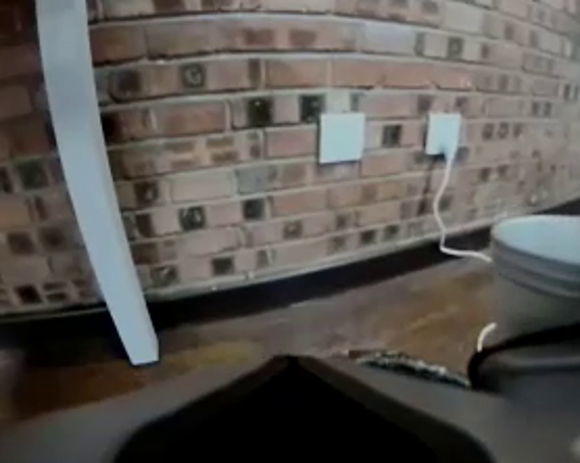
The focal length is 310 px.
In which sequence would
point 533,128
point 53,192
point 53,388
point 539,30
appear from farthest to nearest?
1. point 533,128
2. point 539,30
3. point 53,388
4. point 53,192

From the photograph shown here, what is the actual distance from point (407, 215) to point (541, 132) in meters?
0.506

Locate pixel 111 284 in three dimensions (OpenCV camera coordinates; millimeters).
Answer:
(-269, 85, 435)

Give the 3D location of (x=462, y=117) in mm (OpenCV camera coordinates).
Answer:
(377, -241, 609)

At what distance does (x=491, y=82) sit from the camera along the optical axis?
591mm

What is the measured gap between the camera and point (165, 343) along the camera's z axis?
58.1 cm

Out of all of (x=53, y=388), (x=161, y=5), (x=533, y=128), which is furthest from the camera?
(x=533, y=128)

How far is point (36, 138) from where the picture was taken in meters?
0.370

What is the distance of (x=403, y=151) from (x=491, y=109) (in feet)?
0.876

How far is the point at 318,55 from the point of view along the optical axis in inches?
17.92

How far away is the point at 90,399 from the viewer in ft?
1.502

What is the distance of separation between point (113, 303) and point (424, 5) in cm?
74.2

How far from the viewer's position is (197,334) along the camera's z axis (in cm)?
60.6

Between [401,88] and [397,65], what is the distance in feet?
0.144

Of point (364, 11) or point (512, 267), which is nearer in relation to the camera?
point (512, 267)

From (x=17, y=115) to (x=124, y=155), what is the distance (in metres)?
0.172

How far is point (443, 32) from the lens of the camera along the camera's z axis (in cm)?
49.9

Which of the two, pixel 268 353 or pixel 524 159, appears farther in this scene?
pixel 524 159

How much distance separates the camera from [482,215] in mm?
795

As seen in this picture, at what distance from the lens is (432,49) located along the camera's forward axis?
20.05 inches

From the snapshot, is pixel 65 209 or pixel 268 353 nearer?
pixel 65 209

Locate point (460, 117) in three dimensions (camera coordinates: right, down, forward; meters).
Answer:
(0.370, -0.240, 0.607)

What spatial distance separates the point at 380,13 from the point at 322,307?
0.591 m
